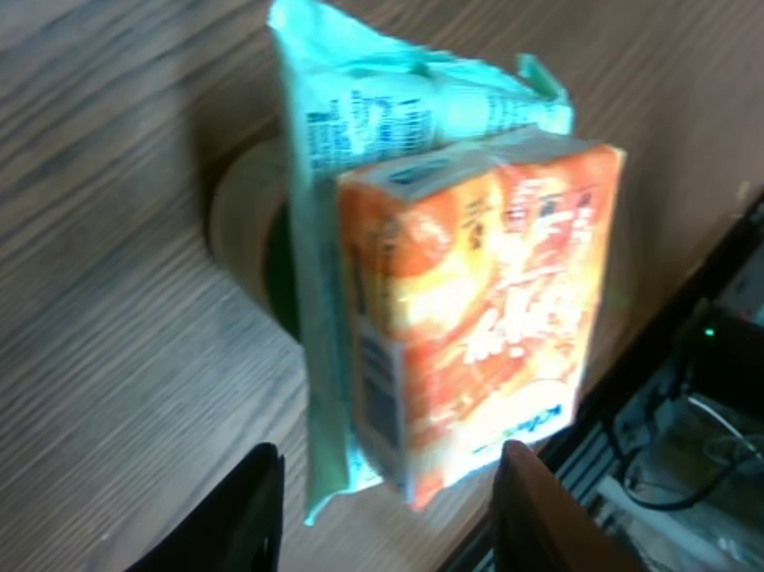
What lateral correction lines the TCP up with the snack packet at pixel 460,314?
Right: 1.6 centimeters.
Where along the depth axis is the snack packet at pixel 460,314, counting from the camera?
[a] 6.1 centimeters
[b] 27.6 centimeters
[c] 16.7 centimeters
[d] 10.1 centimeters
d
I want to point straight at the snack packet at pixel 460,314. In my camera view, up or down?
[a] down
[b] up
b
